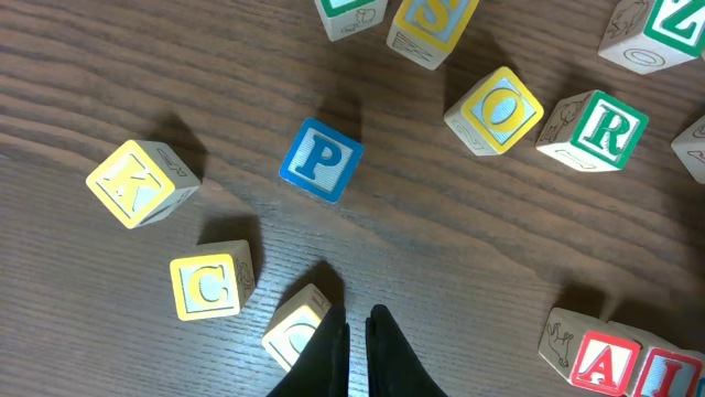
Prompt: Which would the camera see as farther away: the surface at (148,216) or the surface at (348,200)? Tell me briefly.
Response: The more distant is the surface at (348,200).

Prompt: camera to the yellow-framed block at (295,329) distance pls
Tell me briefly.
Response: Approximately 170 millimeters.

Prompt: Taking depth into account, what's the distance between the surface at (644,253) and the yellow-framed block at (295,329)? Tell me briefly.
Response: I'd say 199 millimeters.

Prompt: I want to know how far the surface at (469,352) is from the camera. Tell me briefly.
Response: Roughly 205 millimeters.

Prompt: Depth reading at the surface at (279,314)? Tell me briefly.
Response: It's roughly 185 millimeters from the lens.

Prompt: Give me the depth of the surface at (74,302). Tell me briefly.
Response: Roughly 196 millimeters.

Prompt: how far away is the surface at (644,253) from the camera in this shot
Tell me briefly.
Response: About 203 millimeters.

